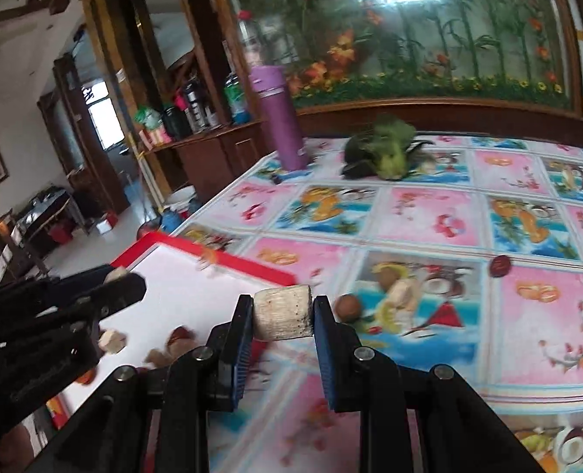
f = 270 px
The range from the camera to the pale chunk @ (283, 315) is 11.3 cm.
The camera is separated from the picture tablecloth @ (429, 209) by 31.4 cm.
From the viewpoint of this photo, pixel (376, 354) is 7.9 cm away.
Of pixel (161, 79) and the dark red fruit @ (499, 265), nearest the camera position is the dark red fruit @ (499, 265).
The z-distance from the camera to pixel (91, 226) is 310.8 cm.
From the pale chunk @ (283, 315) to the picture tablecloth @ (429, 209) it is 28.0 cm.
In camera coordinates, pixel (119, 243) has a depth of 234.4 cm.
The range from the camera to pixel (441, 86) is 94.8 cm.
